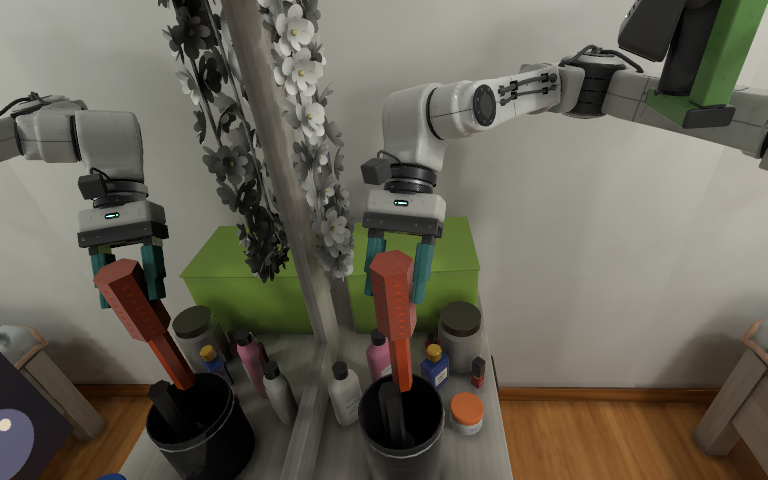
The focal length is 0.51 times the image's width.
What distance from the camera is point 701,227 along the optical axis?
106.9cm

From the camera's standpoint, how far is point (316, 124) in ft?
1.763

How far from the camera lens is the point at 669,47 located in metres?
0.480

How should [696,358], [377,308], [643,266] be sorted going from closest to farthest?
[377,308] < [643,266] < [696,358]

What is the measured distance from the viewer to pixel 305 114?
519mm

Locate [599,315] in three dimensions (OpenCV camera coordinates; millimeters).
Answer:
(693, 243, 1278)

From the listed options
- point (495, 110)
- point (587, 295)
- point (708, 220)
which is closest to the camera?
point (495, 110)

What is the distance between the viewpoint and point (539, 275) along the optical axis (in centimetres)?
120.2

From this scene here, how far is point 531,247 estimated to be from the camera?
114.5 cm

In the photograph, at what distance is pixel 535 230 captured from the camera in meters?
1.111

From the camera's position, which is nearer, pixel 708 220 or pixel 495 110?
pixel 495 110

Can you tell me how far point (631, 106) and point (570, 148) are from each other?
1.288 feet

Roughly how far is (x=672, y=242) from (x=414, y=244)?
0.759m

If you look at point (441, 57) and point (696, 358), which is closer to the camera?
point (441, 57)

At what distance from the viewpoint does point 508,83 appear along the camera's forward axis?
48.6cm

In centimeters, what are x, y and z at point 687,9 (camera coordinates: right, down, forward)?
(33.9, -25.7, 44.4)

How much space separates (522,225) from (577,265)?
8.96 inches

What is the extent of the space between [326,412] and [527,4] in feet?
2.989

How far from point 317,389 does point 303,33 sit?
0.581m

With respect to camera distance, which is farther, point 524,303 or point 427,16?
point 524,303

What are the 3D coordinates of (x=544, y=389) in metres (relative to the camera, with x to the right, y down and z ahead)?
(0.605, 0.563, 1.498)

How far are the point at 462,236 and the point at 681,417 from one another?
123.3 centimetres

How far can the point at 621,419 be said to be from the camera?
1.455 m
